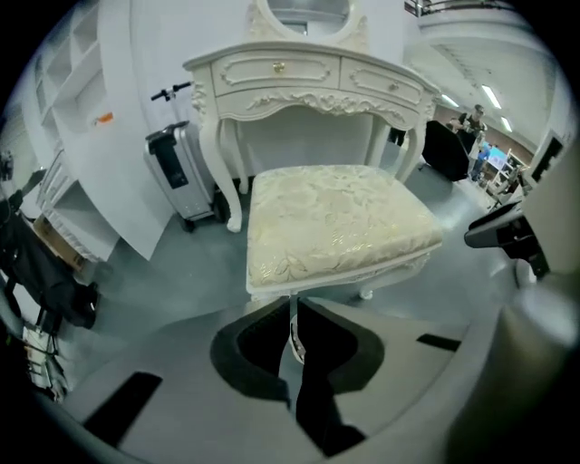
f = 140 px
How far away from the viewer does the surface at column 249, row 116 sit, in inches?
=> Somewhere near 13.6 in.
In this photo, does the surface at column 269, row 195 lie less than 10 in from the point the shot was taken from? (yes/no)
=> yes
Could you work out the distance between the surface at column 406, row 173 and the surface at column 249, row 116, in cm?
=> Somewhere around 76.6 cm.
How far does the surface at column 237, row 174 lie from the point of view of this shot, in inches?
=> About 34.7 in from the camera.
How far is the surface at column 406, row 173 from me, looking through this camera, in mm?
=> It's roughly 563 mm from the lens.
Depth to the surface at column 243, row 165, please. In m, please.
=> The surface at column 243, row 165 sits about 0.792 m away.
